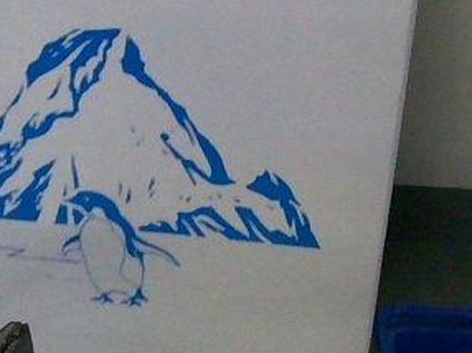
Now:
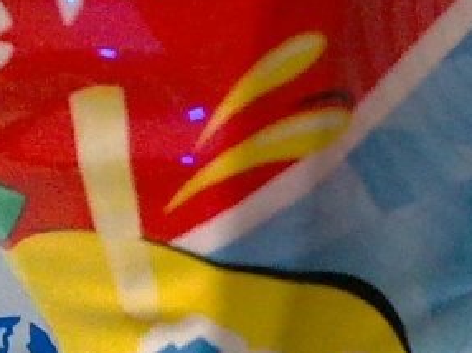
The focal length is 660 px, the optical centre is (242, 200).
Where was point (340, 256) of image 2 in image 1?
out of view
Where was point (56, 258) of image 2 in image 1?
out of view
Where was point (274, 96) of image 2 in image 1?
out of view
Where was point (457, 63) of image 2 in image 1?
out of view
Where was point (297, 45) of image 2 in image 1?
out of view
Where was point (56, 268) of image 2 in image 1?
out of view
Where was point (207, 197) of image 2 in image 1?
out of view
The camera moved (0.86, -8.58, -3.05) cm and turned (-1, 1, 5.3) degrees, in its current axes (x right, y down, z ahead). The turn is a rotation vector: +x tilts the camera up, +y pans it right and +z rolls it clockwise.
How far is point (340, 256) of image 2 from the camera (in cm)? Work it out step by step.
Match in image 1: out of view, so can't triangulate
Estimated depth ≈ 5.7 cm
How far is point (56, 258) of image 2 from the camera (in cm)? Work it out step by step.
Match in image 1: out of view, so can't triangulate
Estimated depth ≈ 6.1 cm
